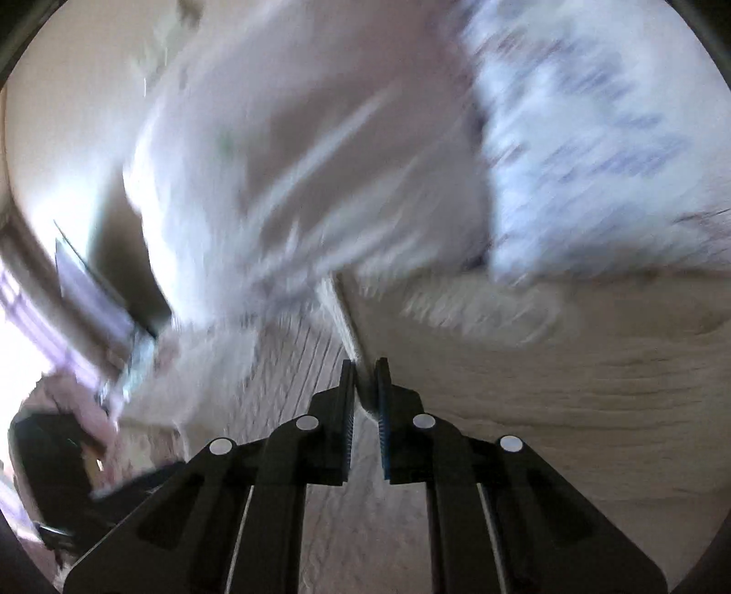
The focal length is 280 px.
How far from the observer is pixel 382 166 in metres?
0.19

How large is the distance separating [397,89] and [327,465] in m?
0.22

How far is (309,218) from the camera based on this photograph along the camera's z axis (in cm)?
22.3

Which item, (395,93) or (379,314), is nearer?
(395,93)

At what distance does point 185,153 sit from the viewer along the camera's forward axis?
211mm

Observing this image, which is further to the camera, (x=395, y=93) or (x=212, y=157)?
(x=212, y=157)

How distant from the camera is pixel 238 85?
0.544ft

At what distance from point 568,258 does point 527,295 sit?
42 millimetres

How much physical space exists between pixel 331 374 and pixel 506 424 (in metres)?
0.13

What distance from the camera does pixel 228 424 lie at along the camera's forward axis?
21.8 cm

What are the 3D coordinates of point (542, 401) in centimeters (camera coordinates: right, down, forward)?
(9.9, 5.8, 12.8)

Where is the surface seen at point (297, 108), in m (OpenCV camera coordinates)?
(-0.051, -0.141, 0.174)

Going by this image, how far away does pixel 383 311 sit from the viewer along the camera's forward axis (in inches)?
9.21

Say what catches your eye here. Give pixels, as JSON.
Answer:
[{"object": "cream knit sweater", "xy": [361, 347]}]

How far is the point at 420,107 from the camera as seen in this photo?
0.17m

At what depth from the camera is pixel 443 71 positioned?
0.15 metres

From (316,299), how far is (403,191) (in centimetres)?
14.5

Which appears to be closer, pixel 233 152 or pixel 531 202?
pixel 531 202
